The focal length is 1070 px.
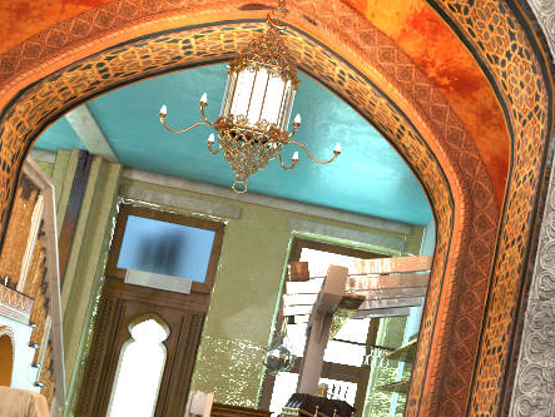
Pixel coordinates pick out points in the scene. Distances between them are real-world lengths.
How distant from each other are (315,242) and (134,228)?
8.52ft

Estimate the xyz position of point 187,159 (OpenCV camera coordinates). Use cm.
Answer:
(-116, -64, 1547)

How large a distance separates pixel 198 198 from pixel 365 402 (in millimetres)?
3958

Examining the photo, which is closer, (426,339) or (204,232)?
(426,339)

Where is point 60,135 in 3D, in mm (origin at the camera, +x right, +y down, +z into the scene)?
(-2769, -925, 15675)

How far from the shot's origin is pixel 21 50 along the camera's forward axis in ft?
29.7

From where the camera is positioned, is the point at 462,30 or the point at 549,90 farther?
the point at 462,30

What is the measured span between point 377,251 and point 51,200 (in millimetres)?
6502

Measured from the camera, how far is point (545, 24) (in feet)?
18.7

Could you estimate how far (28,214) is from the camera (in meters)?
11.0

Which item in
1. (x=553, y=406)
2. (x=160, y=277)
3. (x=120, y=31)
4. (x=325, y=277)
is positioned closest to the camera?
(x=553, y=406)

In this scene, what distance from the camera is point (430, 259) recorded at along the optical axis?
32.9ft

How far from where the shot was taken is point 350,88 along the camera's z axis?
973cm

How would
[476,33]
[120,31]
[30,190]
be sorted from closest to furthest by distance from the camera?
[476,33], [120,31], [30,190]

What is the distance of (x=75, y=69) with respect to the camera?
936 cm

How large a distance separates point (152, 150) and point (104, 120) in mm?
1228

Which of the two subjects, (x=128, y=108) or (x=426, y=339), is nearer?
(x=426, y=339)

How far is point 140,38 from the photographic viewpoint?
9.22 m

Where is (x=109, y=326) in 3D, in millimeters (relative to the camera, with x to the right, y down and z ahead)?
(-2310, 1734, 16562)

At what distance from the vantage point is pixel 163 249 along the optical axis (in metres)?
16.8

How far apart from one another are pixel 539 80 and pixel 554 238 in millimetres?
1010

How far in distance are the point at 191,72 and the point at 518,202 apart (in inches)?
228

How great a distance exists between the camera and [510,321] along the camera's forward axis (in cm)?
572
